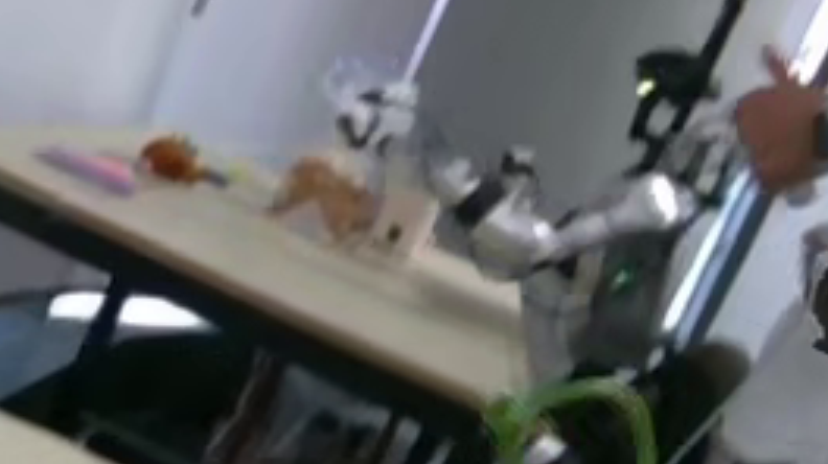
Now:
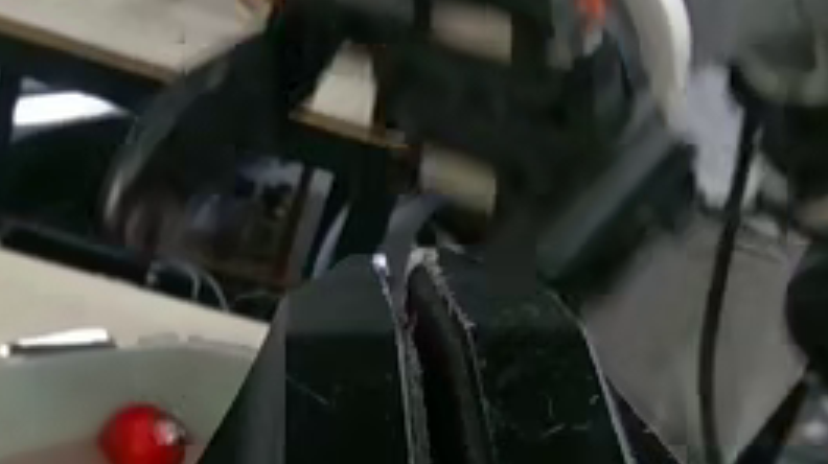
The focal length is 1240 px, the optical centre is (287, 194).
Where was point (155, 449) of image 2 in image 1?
out of view
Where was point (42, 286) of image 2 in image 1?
out of view
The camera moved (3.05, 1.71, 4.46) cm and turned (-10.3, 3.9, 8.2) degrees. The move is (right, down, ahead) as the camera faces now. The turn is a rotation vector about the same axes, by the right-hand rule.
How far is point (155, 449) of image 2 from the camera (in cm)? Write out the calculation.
Match in image 1: out of view, so can't triangulate
Depth by eye: about 42.3 cm
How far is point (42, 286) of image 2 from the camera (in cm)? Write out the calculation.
Match in image 1: out of view, so can't triangulate
Depth by eye: about 66.5 cm
